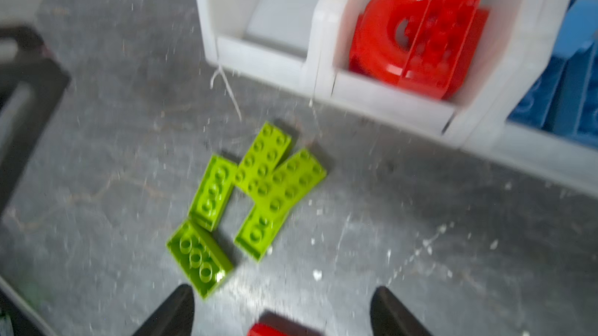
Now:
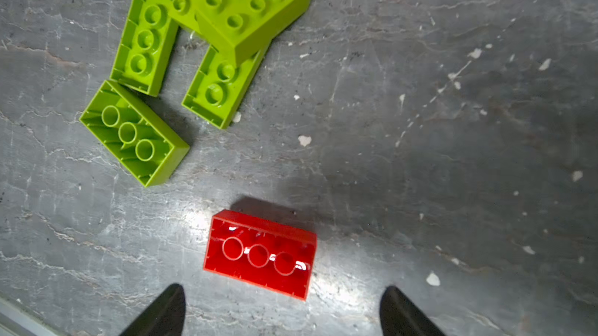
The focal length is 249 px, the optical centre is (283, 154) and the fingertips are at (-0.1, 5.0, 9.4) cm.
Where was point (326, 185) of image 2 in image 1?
[331, 312]
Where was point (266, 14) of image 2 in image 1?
[294, 197]
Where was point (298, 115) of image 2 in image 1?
[313, 255]
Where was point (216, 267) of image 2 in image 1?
out of view
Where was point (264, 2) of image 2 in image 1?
[293, 190]
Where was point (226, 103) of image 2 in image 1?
[263, 241]
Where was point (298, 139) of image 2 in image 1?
[312, 273]
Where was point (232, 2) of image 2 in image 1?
[273, 189]
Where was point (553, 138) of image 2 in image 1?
[504, 303]
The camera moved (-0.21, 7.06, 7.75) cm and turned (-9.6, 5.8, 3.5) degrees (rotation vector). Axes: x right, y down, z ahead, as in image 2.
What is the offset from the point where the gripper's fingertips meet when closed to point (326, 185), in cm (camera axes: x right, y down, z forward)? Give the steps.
In image 1: (331, 312)
Lens distortion: small, but non-square pixels can throw off triangulation
Depth by eye: about 16.2 cm
Right of the camera = (x - centre x) * depth / focal length = (326 - 283) * 16.2 / 249 = 2.8 cm
Down from the camera = (y - centre y) * depth / focal length = (185 - 154) * 16.2 / 249 = 2.0 cm
From the fingertips = (right, down, depth) - fingertips = (2.8, 2.0, 16.2) - (-0.1, 5.0, 9.4) = (2.9, -3.0, 6.8) cm
Between the fingers? no
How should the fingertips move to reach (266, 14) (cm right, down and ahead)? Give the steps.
In image 1: (294, 197)
Lens distortion: small, but non-square pixels can throw off triangulation
Depth by eye: about 13.5 cm
Right of the camera: about -0.9 cm
Down from the camera: about -7.1 cm
From the fingertips = (right, down, depth) - fingertips = (-0.9, -7.1, 13.5) - (-0.1, 5.0, 9.4) = (-0.8, -12.1, 4.1) cm
Between the fingers? no
